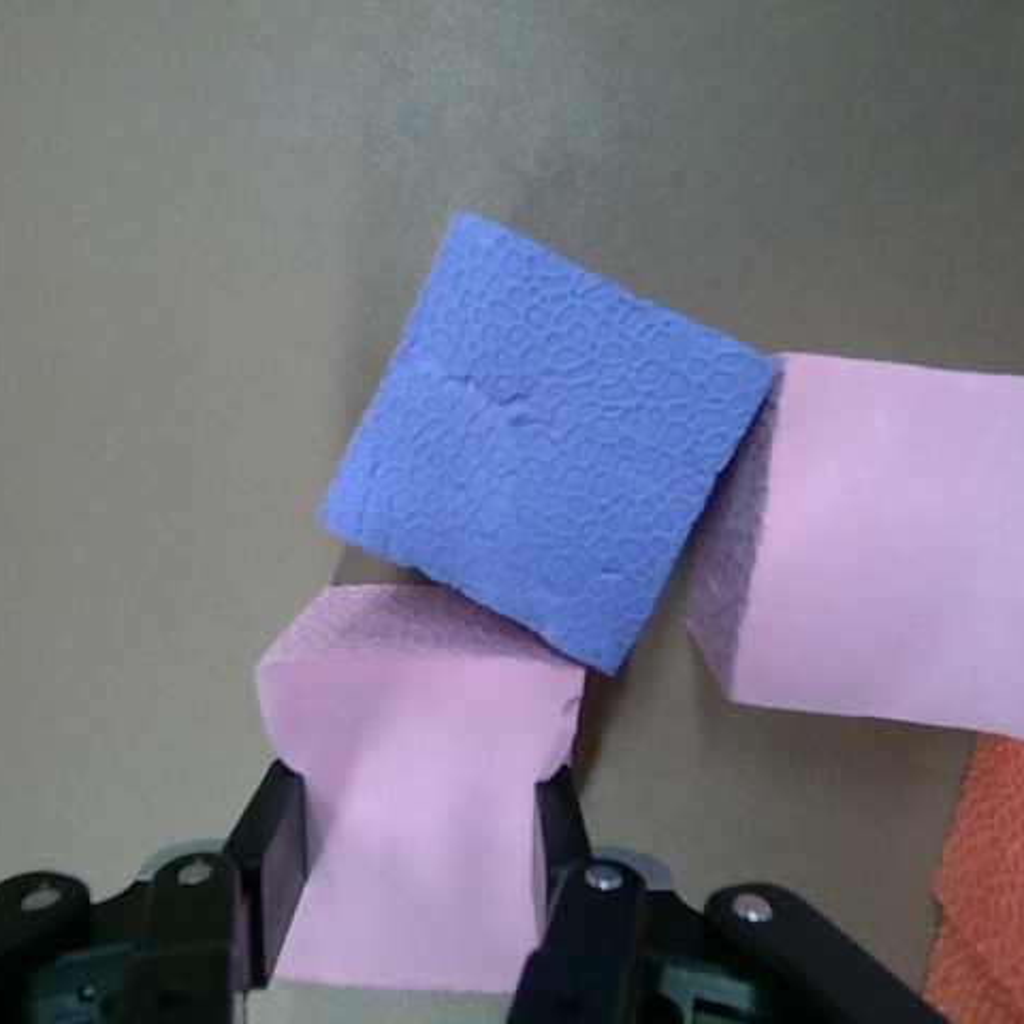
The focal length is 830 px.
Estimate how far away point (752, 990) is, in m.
0.100
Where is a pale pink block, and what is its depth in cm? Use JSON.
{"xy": [419, 713], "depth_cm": 14.0}
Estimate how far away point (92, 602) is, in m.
0.215
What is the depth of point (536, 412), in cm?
13.8
